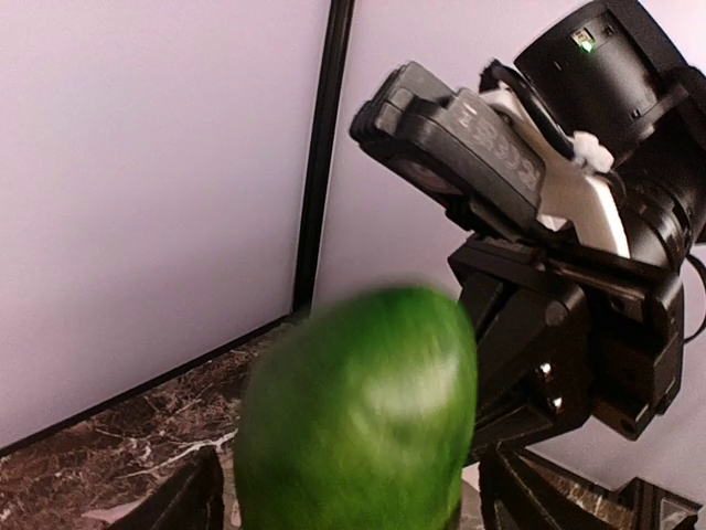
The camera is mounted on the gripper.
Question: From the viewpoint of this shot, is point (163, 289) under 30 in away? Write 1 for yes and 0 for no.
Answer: 1

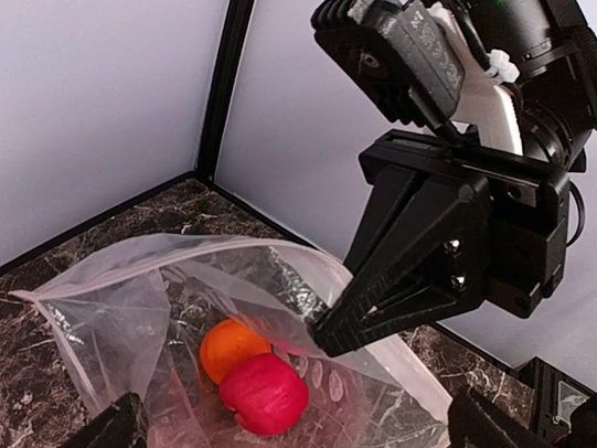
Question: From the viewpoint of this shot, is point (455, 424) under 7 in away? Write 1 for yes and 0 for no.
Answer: 1

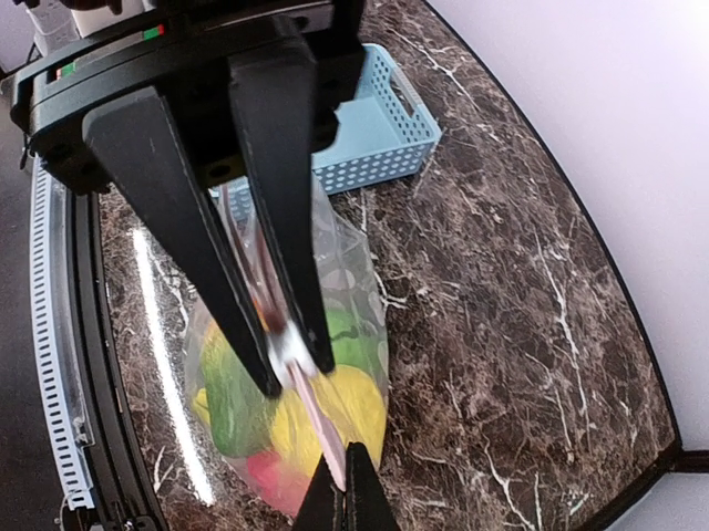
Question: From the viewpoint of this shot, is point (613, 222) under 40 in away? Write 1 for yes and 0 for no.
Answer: 1

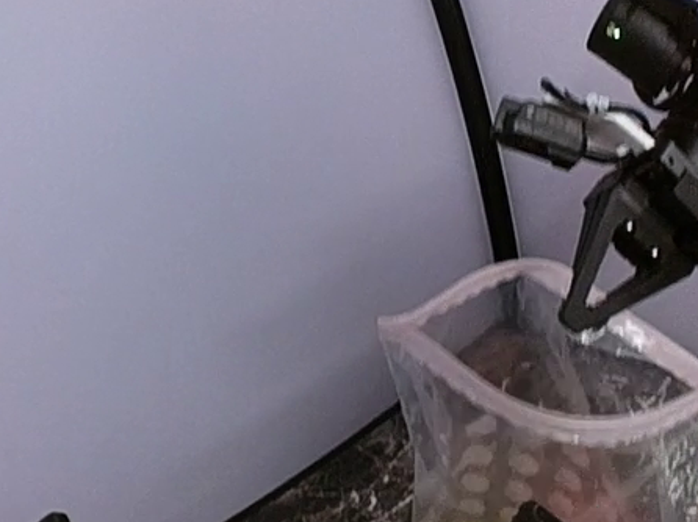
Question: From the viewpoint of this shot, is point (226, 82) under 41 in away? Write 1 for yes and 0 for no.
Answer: 1

